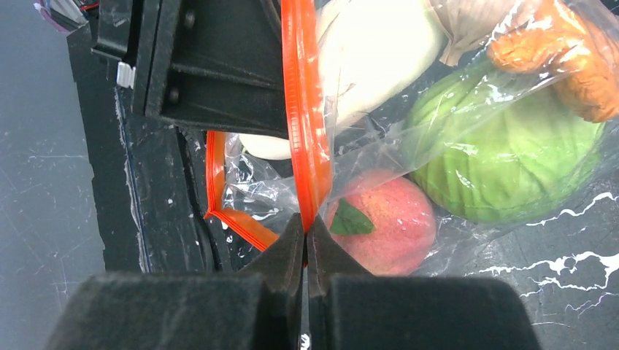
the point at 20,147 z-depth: 40 cm.
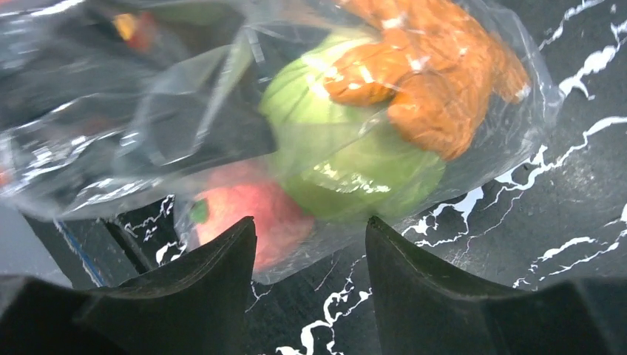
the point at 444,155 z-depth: 13 cm.
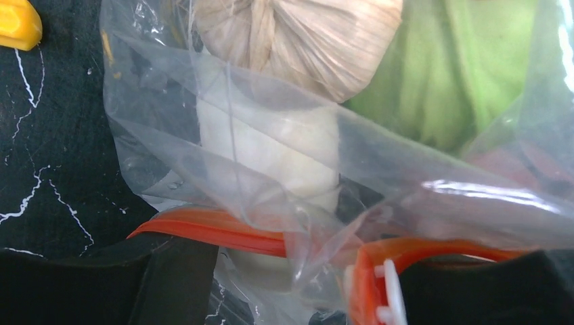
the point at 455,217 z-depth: 14 cm.
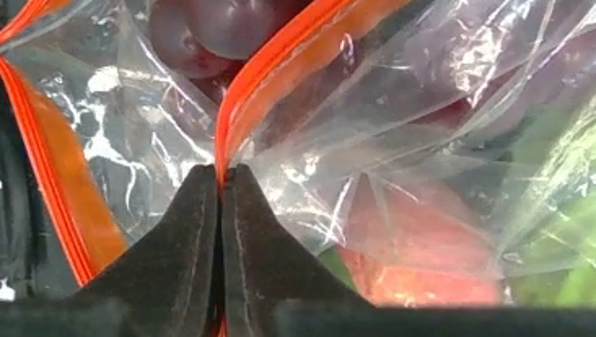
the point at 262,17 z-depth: 13 cm.
